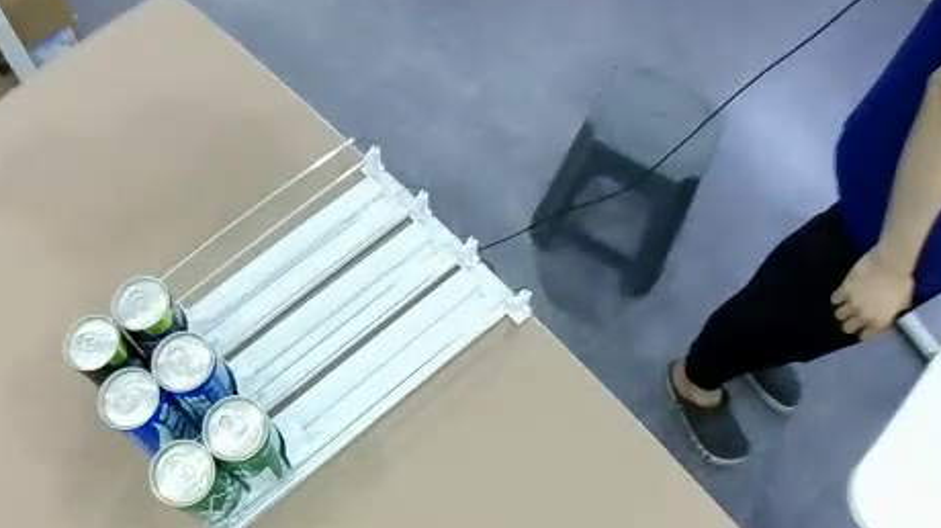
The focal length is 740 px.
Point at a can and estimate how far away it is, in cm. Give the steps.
Pixel: (133, 404)
Edges: (124, 431), (165, 394)
Size in pixels = sqrt((165 - 124)**2 + (431 - 394)**2) = 55 px
Physical size ~ 4.4 cm
Depth = focal length * physical size / size in pixels = 740 * 4.4 / 55 = 59.2 cm
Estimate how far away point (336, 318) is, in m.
0.729
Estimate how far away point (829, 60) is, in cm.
197.9
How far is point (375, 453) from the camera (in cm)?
68.4
